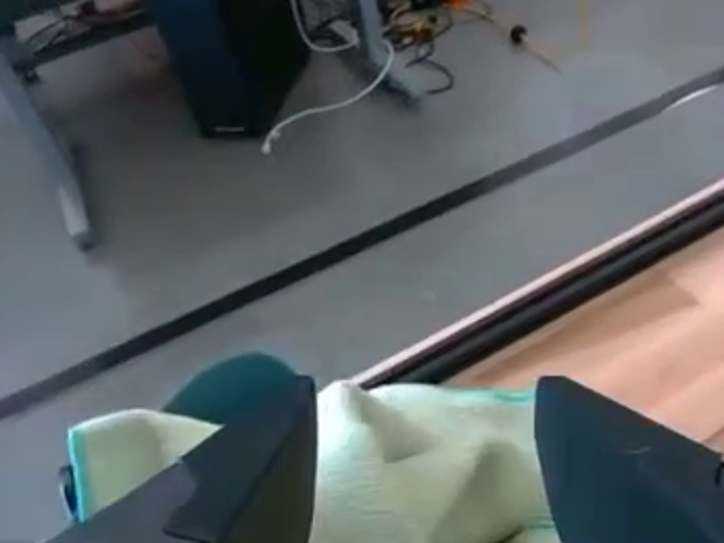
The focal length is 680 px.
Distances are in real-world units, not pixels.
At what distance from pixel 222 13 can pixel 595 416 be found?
7.496 feet

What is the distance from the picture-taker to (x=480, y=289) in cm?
175.0

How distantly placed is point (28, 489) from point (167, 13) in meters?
1.471

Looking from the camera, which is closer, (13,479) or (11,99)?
(13,479)

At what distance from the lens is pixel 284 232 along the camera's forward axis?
2.084 meters

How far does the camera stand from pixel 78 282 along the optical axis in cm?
211.1

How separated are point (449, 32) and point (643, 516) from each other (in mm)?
2965

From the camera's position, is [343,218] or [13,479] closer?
[13,479]

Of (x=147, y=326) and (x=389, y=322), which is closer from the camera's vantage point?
(x=389, y=322)

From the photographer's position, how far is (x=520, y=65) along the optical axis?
254.9 cm

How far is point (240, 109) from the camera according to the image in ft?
7.897

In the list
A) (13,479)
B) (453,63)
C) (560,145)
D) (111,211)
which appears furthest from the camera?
(453,63)

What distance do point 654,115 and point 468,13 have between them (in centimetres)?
109.5

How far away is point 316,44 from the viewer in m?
2.819

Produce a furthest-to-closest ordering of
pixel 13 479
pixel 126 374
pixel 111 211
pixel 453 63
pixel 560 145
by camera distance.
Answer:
pixel 453 63, pixel 111 211, pixel 560 145, pixel 126 374, pixel 13 479

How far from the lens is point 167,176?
8.021 feet

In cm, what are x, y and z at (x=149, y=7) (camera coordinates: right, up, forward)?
(-67.6, 83.8, 216.5)

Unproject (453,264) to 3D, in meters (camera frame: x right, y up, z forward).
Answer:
(0.250, 0.019, 1.843)

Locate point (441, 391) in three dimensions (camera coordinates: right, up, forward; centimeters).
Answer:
(4.5, -6.8, 38.4)

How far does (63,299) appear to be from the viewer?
2066 mm

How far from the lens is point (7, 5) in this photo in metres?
2.052

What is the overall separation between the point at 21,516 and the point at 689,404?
1.553 metres

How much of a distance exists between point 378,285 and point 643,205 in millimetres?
766
